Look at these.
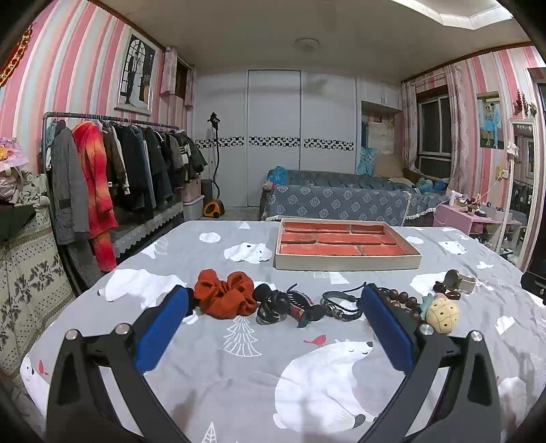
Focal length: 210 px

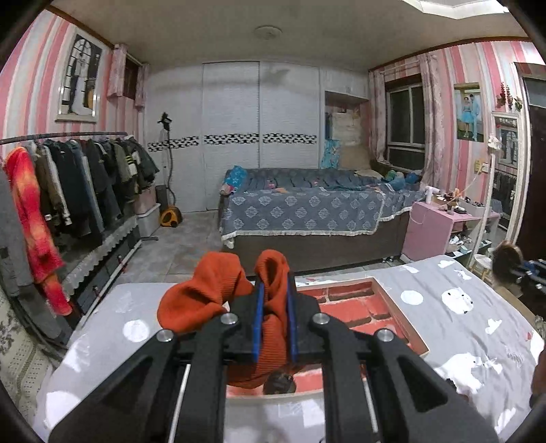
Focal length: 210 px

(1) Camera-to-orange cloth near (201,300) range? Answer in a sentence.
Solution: That's 0.10 m.
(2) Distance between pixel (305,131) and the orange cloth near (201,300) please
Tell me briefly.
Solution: Somewhere around 3.52 m.
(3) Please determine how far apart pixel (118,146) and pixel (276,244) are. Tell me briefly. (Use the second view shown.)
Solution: Straight line: 1.76 m.
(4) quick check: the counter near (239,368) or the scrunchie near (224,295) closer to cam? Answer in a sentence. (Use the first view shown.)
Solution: That's the counter.
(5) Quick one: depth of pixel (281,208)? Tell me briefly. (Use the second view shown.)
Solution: Depth: 1.46 m.
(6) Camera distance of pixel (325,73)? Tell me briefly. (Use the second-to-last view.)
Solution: Looks like 2.95 m.
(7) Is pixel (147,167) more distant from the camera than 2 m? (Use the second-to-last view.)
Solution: no
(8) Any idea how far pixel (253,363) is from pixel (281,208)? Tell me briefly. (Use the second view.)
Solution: approx 1.41 m
